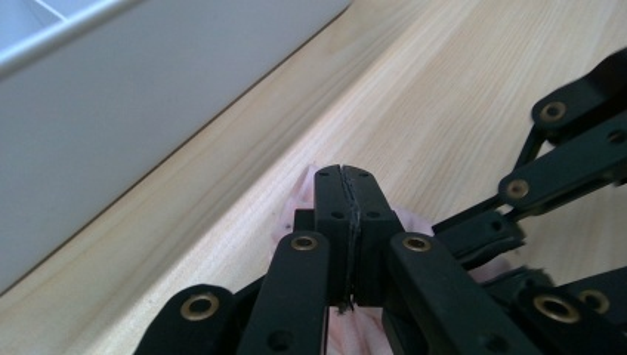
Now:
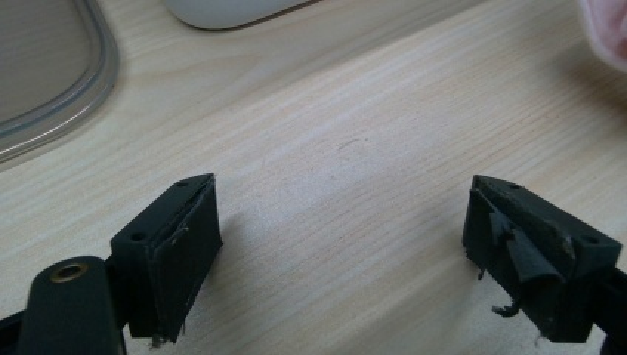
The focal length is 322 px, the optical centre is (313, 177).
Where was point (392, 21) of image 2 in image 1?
[175, 228]
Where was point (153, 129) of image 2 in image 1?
out of view
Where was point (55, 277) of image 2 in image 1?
on the gripper
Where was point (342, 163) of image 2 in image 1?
out of view
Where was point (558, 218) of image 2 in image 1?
on the gripper
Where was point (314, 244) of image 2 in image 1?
out of view
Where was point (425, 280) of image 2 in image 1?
out of view
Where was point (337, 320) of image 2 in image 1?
out of view
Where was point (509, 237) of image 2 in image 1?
on the gripper
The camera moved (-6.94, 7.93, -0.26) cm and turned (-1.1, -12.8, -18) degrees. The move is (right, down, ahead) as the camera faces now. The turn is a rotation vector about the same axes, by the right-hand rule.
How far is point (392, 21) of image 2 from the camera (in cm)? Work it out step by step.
In image 1: (175, 228)
Lens distortion: small
With the camera's turn undone = (175, 228) rotated by (1.1, 12.8, 18) degrees = (246, 187)
Parallax in y = 187 − 21 = 166 px
Pixels from centre = 187 − 177 = 10 px
Depth = (focal length × move down − pixels from centre × move ahead) / parallax = (322 × 7.93 − 10 × (-0.26)) / 166 = (2553.46 − (-2.6)) / 166 = 2556.06 / 166 = 15.4 cm
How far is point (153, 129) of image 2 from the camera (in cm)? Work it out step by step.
In image 1: out of view, so can't triangulate
Depth by eye ≈ 12.4 cm
